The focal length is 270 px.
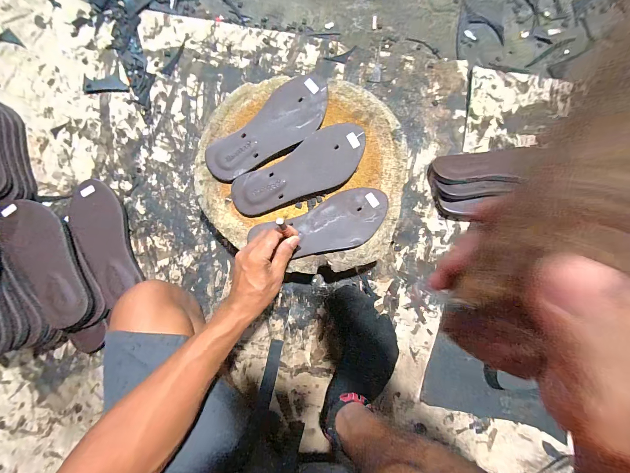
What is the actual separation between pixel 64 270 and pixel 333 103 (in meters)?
0.56

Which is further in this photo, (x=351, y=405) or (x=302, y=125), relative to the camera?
(x=302, y=125)

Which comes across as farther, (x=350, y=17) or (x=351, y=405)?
(x=350, y=17)

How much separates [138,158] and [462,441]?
0.84 meters

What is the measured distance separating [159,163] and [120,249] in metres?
0.18

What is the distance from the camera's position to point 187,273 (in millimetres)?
527

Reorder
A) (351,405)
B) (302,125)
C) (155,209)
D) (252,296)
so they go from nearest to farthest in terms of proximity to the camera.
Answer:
1. (252,296)
2. (351,405)
3. (302,125)
4. (155,209)

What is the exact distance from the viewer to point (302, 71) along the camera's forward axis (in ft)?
1.86

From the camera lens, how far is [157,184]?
542 mm

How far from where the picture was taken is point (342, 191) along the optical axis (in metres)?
0.47

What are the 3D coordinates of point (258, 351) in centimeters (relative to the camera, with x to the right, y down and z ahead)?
(-10.9, 22.2, 51.9)

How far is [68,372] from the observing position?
507 millimetres

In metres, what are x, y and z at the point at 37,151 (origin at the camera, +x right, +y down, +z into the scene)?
(-0.570, -0.174, 0.553)

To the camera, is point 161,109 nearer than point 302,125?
No

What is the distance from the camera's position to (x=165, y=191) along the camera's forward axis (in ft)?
1.78

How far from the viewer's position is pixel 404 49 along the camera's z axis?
1.883 ft

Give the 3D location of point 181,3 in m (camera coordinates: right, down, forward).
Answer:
(-0.286, -0.499, 0.575)

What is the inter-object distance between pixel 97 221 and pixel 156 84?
30.6cm

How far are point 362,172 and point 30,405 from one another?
755 millimetres

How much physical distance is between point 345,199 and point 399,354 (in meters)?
0.32

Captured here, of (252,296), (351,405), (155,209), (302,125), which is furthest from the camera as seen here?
(155,209)

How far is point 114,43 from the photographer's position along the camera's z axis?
1.877 feet

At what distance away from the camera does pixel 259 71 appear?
0.56 metres
